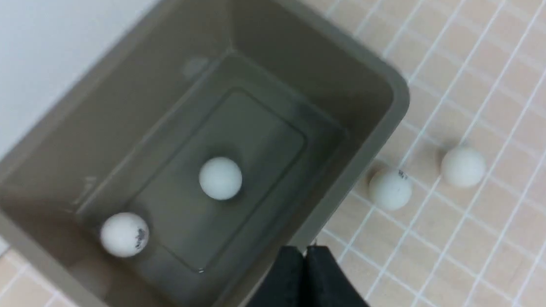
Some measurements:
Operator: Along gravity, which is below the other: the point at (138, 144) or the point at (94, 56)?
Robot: the point at (138, 144)
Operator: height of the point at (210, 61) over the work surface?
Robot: approx. 0.03 m
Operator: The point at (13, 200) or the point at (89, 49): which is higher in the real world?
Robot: the point at (89, 49)
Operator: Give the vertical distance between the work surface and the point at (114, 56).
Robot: approx. 0.12 m
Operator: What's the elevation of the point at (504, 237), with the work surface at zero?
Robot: approx. 0.00 m
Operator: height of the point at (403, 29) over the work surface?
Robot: approx. 0.00 m
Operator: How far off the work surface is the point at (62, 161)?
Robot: approx. 0.08 m
